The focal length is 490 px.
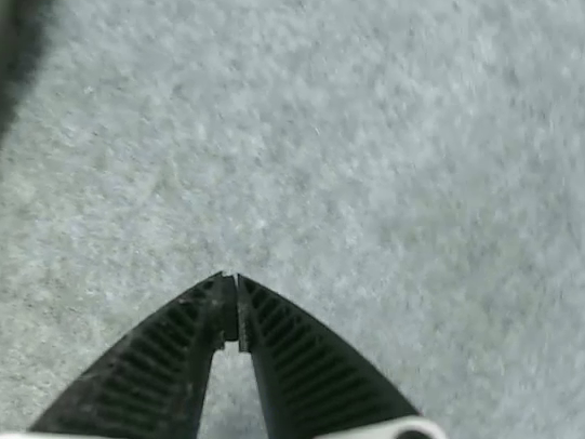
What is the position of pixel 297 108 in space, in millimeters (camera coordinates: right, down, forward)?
(3, -57, 252)

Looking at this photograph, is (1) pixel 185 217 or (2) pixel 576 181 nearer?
(1) pixel 185 217

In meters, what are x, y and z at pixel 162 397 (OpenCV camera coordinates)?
(-0.023, 0.032, 0.088)

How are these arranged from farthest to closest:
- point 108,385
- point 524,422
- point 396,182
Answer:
1. point 524,422
2. point 396,182
3. point 108,385

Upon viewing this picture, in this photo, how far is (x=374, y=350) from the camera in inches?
11.66

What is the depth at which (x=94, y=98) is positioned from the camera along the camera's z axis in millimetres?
229

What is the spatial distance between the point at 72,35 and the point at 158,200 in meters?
0.085

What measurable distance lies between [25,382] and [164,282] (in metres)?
0.091

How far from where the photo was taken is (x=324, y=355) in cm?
10.2

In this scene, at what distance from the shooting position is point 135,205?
0.245m

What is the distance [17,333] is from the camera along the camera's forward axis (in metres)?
0.249

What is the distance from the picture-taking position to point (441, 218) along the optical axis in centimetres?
28.4

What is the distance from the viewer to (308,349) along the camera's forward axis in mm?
104

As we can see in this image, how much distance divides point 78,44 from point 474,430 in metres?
0.325

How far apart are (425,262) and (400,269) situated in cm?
1.6

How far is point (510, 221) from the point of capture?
297mm

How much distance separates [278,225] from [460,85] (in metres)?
0.122

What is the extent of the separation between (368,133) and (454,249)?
0.288 feet

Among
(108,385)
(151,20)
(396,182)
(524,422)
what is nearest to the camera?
(108,385)

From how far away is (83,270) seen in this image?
0.248 meters

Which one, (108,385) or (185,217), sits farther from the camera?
(185,217)

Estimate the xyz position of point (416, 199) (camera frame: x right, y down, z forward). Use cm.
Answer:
(6.9, -1.1, 27.7)

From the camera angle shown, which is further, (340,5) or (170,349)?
(340,5)
